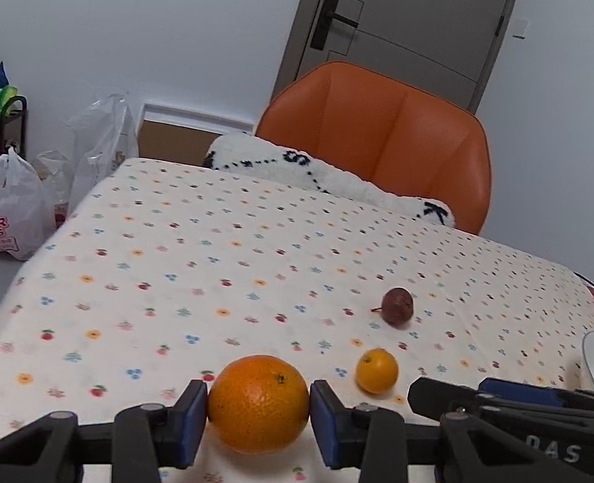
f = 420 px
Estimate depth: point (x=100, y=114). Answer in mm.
Somewhere near 1247 millimetres.
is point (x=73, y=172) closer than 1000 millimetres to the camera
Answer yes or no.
No
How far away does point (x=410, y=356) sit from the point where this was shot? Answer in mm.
264 millimetres or so.
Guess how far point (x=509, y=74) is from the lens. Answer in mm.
Its depth is about 1471 millimetres.
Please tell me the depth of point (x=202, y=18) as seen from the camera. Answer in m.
Roughly 1.370 metres.
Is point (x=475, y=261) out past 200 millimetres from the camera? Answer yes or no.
Yes
